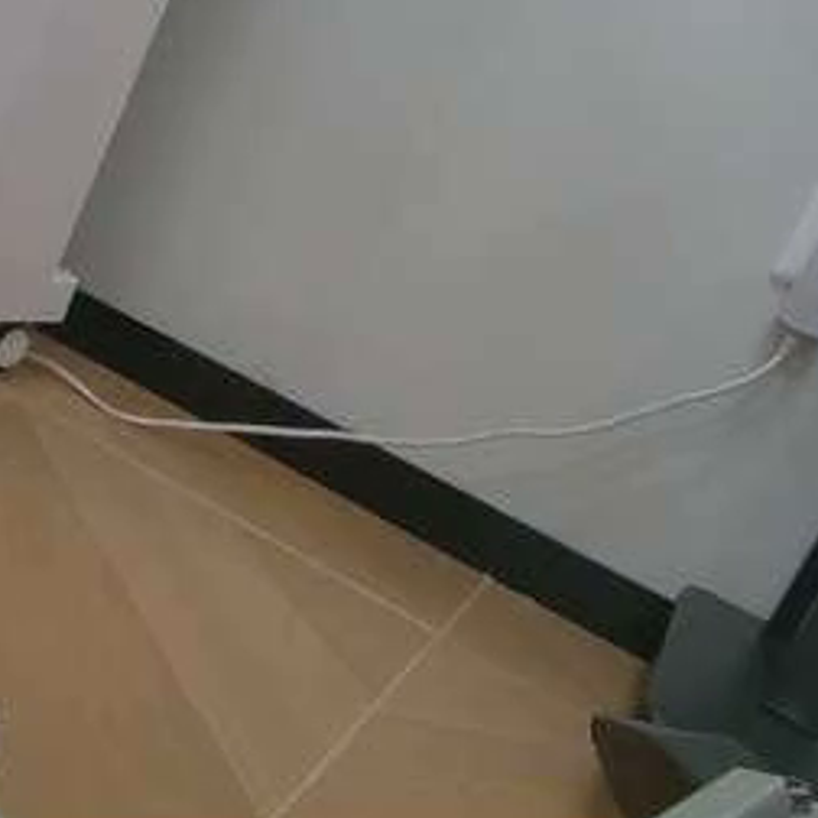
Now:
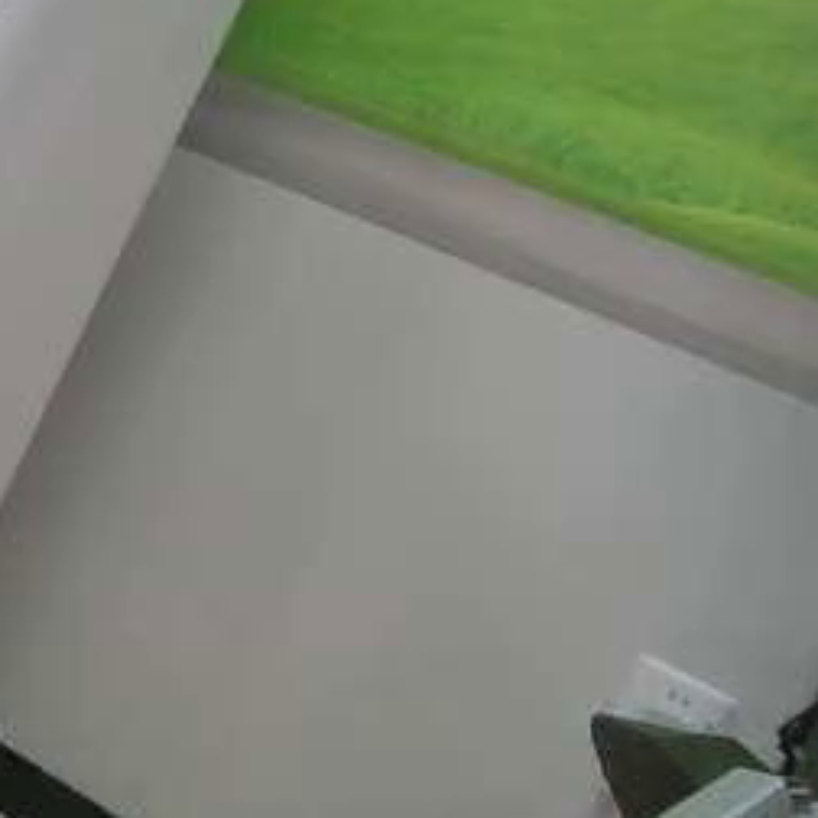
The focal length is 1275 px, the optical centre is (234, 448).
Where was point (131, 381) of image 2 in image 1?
out of view
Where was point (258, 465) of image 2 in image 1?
[404, 18]
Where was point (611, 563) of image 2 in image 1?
[788, 92]
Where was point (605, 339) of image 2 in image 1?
out of view
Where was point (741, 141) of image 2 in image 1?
out of view
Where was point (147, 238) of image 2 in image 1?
out of view
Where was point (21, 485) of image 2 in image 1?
[150, 60]
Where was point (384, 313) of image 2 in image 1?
out of view
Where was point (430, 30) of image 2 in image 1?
out of view
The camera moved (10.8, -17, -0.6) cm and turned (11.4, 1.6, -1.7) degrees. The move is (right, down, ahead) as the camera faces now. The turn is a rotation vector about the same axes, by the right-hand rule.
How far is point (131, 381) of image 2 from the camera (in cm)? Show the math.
Same point in image 1: out of view, so can't triangulate
Estimated depth ≈ 129.0 cm
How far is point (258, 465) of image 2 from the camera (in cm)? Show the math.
Same point in image 1: (404, 18)
Lens distortion: small
With the camera's turn undone = (404, 18) rotated by (-11.4, -1.6, 1.7) degrees = (369, 291)
Parallax in y = 291 − 465 = -174 px
Pixels from centre = 291 − 448 = -157 px
Depth = (focal length × move down − pixels from centre × move ahead) ÷ parallax = (1275 × (-17) − (-157) × (-0.6)) ÷ (-174) = (-21675 − 94.2) ÷ (-174) = -21769.2 ÷ (-174) = 125.1 cm
